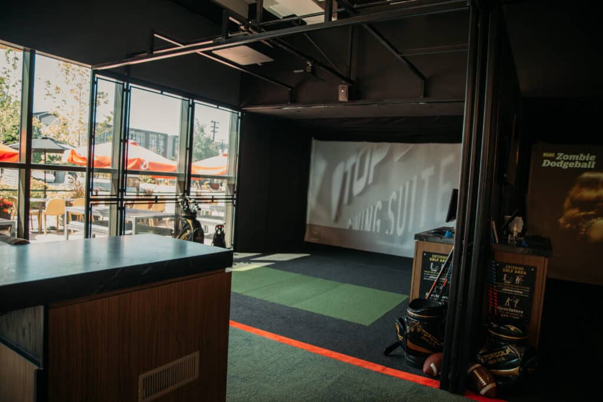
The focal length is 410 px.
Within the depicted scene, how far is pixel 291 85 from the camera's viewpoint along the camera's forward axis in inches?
256

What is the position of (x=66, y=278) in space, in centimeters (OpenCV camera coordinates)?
(-57, 19, 101)

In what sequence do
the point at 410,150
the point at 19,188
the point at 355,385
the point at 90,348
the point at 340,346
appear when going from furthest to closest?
the point at 410,150, the point at 19,188, the point at 340,346, the point at 355,385, the point at 90,348

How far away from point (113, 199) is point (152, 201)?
1.94 feet

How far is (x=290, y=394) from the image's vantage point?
2.62 m

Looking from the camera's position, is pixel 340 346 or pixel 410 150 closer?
pixel 340 346

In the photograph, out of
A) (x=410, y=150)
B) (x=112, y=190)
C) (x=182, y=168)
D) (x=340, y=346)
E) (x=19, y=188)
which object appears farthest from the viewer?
(x=410, y=150)

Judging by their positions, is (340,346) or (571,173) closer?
(340,346)

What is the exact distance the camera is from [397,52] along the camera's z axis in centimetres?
462

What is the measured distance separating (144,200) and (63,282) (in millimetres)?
4830

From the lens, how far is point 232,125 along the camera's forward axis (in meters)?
7.04

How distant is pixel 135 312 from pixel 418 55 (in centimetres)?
524

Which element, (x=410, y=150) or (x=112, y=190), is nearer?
(x=112, y=190)

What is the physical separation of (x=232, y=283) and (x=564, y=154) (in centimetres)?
551

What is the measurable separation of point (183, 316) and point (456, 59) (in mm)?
5064

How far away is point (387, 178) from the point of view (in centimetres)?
783

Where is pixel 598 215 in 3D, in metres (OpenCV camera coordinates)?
(4.59, 0.22, 6.40)

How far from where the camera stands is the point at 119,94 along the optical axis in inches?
203

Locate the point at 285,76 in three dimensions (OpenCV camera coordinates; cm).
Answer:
(-25, -199, 659)

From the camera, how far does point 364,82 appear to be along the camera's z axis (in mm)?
5859

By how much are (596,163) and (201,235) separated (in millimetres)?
6046

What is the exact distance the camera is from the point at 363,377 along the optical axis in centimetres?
289

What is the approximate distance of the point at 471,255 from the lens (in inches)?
107
